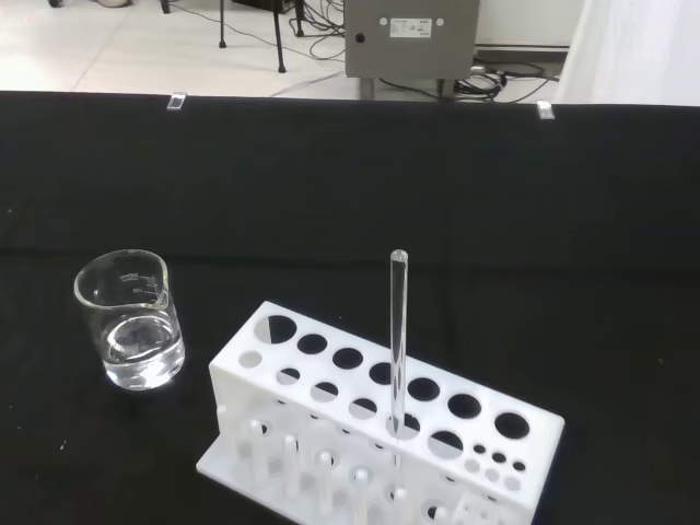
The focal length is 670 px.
pixel of the rod: (397, 340)
the rack at pixel (372, 429) camera distance: 0.418 m
range to the spot at (498, 85): 2.663 m
